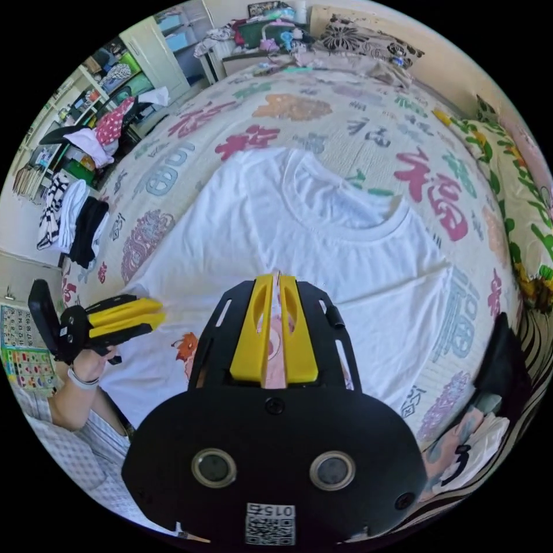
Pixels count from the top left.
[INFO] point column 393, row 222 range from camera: 198 mm
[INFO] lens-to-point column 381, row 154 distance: 233 mm
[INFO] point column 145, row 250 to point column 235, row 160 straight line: 241 mm
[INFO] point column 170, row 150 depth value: 289 mm
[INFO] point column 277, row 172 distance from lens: 242 mm
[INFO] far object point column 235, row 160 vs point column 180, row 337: point column 235, row 160
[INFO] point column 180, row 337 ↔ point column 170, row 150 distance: 436 mm
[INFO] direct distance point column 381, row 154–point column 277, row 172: 220 mm
